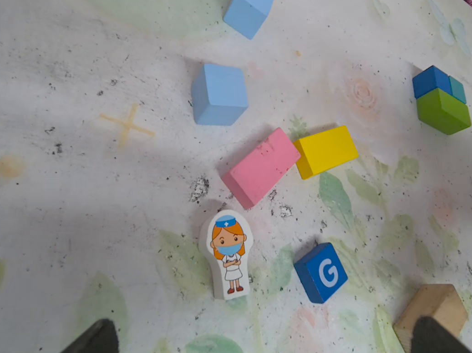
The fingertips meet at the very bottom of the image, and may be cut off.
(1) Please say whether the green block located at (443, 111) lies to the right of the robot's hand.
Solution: Yep.
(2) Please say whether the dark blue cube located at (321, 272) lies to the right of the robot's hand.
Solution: Yep.
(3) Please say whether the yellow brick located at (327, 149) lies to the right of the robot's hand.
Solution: Yep.
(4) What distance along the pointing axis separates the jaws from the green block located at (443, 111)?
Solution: 281 mm.
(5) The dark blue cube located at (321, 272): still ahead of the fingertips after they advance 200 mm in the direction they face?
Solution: Nope.
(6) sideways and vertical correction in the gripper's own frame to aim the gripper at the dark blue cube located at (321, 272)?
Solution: Right: 41 mm, down: 76 mm.
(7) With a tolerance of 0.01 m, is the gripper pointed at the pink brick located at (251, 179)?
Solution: Nope.
